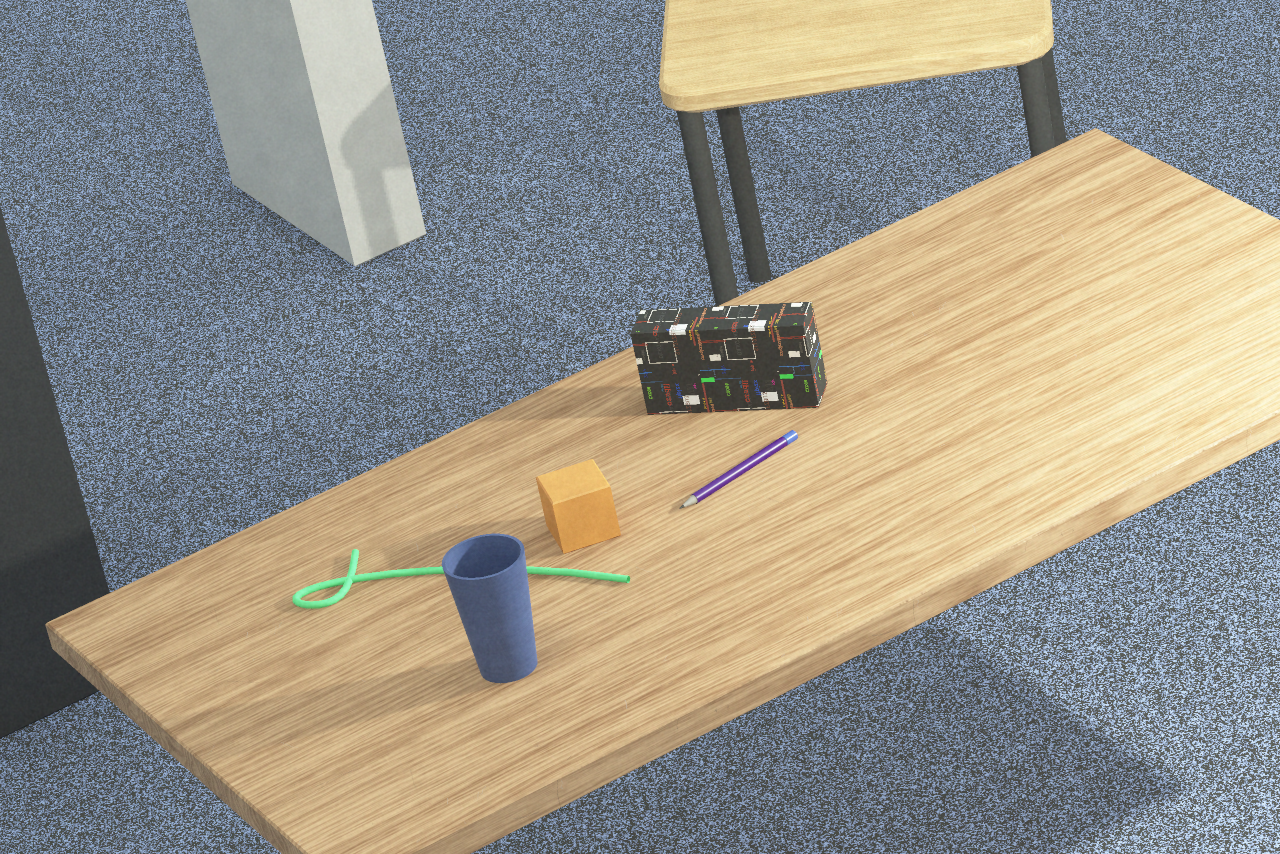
Comparing the surface at (752, 280) and the box seen at (729, 358), the more distant object is the surface at (752, 280).
The distance separating the cup seen at (494, 604) and the box seen at (729, 358) is roughly 0.44 m.
The block seen at (578, 506) is at a depth of 4.21 m.
The distance from the surface at (508, 206) to the block seen at (578, 506) is 2.03 m.
The depth of the cup seen at (494, 604) is 4.02 m.
In this image, the depth of the surface at (87, 23) is roughly 6.94 m.
